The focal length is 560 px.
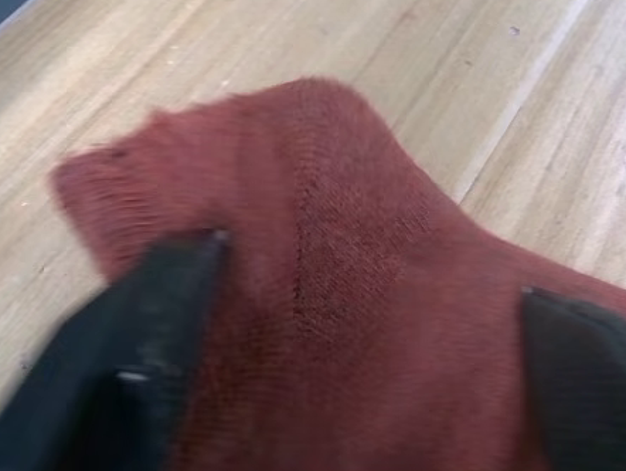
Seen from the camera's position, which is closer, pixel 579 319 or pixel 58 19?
pixel 579 319

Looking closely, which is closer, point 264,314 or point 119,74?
point 264,314

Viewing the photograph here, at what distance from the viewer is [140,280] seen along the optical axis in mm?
78

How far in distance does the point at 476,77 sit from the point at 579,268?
60mm

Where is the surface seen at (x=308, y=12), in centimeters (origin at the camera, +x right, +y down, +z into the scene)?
(-0.2, -6.5, 16.4)

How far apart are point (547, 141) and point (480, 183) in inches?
0.92

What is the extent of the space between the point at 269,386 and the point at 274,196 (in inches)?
1.40

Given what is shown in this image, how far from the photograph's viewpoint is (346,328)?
100 millimetres

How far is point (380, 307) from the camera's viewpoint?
10.3cm

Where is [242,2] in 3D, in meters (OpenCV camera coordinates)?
(-0.021, -0.068, 0.166)

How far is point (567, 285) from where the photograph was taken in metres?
0.110

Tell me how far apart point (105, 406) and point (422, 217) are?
7.2cm

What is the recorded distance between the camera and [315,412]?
0.094 meters

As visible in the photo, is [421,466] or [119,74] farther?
[119,74]

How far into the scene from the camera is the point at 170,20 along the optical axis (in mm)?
163

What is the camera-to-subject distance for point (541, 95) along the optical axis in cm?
14.9

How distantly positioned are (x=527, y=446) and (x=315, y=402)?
3.7 centimetres

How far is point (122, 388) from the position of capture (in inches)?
2.53

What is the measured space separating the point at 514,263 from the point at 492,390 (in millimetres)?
28

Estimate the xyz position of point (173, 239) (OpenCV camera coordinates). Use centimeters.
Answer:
(-2.2, 0.1, 8.9)

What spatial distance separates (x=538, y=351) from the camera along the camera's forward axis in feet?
0.303
